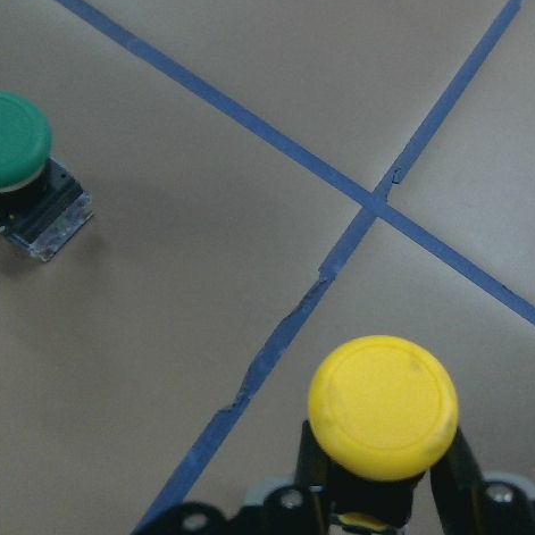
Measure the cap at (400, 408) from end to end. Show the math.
Actual span ≈ 3.9 cm
Opposite edges: (308, 408), (458, 408)
Apparent span = 458 - 308 = 150 px
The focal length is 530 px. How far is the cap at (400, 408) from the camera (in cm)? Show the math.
Depth = focal length * actual span / apparent span = 530 * 3.9 / 150 = 13.8 cm
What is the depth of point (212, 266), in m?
0.263
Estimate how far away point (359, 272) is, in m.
0.281
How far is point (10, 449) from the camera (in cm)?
21.8
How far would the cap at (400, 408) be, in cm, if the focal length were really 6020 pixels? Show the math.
Depth = focal length * actual span / apparent span = 6020 * 3.9 / 150 = 156.5 cm
